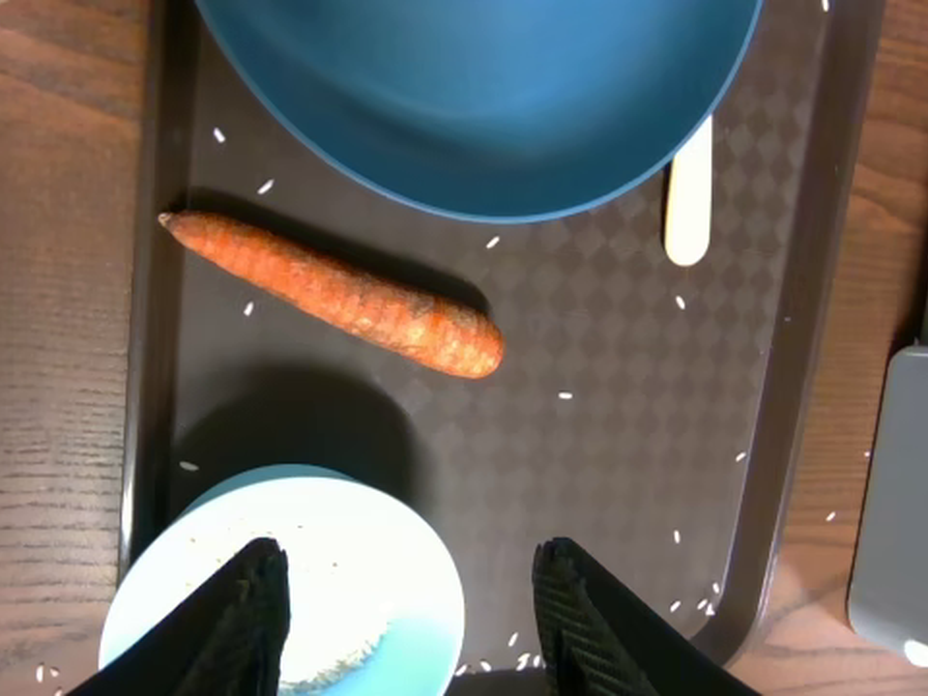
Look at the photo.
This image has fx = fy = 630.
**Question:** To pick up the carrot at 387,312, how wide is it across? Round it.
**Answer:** ~0.02 metres

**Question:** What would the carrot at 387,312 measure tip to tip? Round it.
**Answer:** ~0.13 metres

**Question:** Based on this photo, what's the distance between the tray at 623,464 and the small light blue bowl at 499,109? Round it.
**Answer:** ~0.17 metres

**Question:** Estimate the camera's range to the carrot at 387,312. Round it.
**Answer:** ~0.22 metres

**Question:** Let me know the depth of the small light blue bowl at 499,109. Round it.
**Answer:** ~0.24 metres

